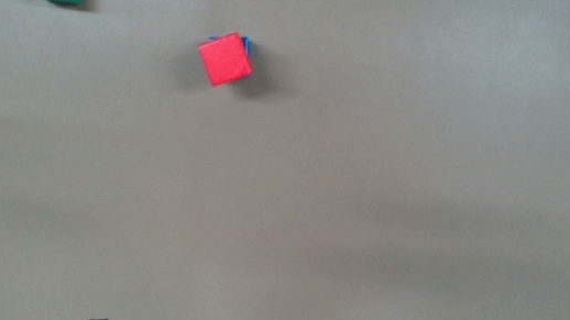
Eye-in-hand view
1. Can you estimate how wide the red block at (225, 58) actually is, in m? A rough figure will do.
Approximately 0.05 m.
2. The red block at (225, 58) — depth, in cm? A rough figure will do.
Roughly 49 cm.
